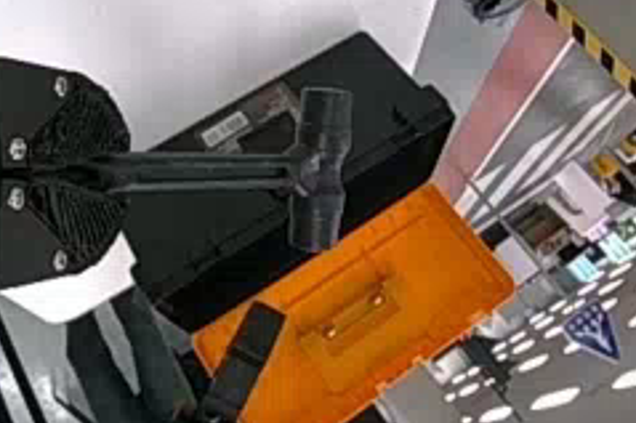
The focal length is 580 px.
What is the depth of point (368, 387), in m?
0.66
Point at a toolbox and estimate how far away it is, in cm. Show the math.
Pixel: (384, 301)
Opposite edges: (315, 259), (393, 379)
Span in pixels = √((393 - 315)² + (379 - 259)²) = 143 px
Physical span ≈ 17.4 cm
Distance from the camera = focal length · physical span / span in pixels = 580 · 17.4 / 143 = 70.6 cm
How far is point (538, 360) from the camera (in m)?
9.24
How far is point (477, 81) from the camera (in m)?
3.46
